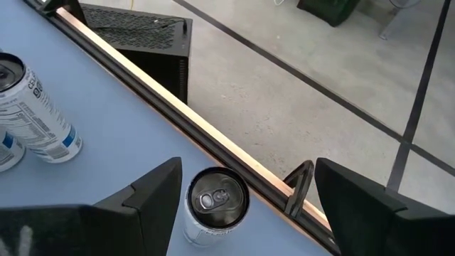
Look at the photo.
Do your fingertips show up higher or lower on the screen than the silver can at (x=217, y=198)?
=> Higher.
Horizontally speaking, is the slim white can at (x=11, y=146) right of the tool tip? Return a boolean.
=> False
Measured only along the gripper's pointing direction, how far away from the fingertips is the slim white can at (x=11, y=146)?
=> Roughly 178 mm.
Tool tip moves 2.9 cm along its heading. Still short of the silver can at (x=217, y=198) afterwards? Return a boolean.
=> True
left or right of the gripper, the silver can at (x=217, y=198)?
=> Left.
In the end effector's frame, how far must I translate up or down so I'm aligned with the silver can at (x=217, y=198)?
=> Down 68 mm.
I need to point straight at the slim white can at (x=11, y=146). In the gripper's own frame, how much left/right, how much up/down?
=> Left 304 mm, down 74 mm.
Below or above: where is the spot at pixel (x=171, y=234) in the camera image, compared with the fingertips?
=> Below.
